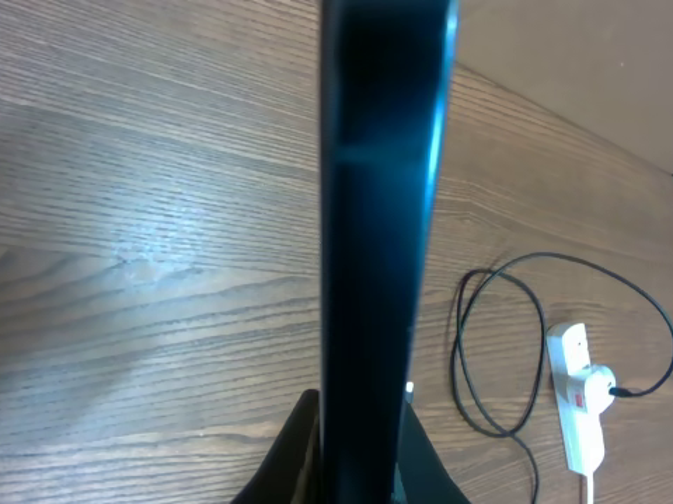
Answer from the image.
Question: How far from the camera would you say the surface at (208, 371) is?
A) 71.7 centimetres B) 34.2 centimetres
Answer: B

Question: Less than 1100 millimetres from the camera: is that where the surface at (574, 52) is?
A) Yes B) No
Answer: A

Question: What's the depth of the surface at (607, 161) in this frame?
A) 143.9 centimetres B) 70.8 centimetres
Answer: B

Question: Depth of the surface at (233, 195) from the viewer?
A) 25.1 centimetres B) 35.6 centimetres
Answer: B

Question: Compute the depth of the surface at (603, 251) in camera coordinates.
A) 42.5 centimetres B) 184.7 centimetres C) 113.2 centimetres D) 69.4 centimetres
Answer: D

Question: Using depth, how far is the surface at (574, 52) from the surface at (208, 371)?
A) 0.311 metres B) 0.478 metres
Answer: B

